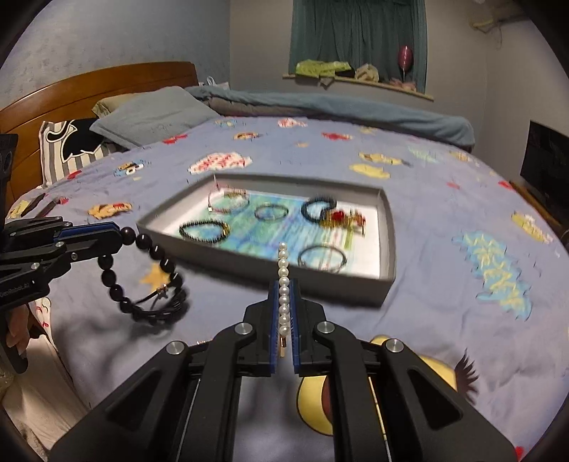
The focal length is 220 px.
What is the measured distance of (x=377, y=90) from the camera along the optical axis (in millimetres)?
1732

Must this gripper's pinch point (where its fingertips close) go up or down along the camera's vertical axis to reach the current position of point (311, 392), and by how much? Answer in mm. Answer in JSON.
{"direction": "down", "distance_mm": 75}

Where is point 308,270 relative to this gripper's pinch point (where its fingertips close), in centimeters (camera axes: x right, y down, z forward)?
(2.0, -0.8, 3.9)

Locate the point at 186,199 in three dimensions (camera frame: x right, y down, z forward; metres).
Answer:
(-0.153, -0.054, 0.329)

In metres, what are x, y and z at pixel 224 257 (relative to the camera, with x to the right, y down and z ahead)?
(-0.052, 0.022, 0.194)

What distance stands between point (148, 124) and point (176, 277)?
3.126 ft

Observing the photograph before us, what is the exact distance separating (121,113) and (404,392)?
3.993 feet

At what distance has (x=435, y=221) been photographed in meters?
0.281

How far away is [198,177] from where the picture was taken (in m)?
0.444

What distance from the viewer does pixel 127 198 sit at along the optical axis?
38.9cm

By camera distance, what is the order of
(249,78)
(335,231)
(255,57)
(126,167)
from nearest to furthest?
(335,231) → (126,167) → (255,57) → (249,78)

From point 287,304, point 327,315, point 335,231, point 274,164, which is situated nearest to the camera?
point 287,304

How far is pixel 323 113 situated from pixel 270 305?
1.226m

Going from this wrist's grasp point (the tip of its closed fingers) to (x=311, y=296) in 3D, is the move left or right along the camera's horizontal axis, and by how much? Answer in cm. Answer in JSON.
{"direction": "right", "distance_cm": 2.5}

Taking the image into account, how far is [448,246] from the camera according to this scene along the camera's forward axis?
0.233 meters

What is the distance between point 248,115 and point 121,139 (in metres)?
0.740

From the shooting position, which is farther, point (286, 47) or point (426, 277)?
point (286, 47)

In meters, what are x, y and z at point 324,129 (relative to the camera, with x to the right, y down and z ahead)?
(0.192, -0.461, 0.878)

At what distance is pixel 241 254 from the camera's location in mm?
184

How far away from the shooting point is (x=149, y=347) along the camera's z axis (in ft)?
0.510

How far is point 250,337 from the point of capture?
0.075 m

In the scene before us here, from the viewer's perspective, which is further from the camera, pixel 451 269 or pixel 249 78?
pixel 249 78

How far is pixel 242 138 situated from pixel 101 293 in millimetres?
693

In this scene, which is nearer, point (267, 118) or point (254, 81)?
point (267, 118)

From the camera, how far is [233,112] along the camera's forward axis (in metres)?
1.183

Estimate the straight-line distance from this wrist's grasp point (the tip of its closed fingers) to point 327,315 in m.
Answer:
0.062

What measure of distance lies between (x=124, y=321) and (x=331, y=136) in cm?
81.7
